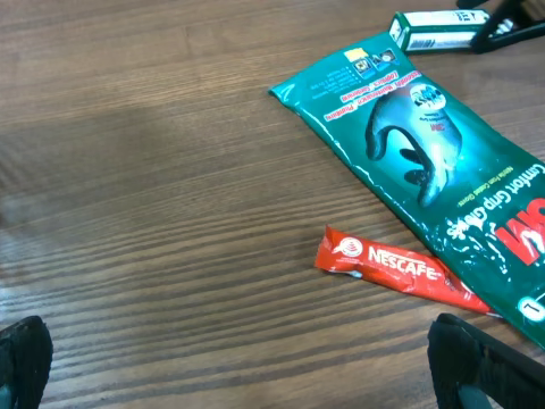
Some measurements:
- the green packet near <502, 216> left-right relation to gripper: right
- the red sachet left or right of hand: right
- forward reach from the gripper tips to the red sachet: 131 mm
- fingers to the green packet near <502, 216> forward along the tool axis: 162 mm
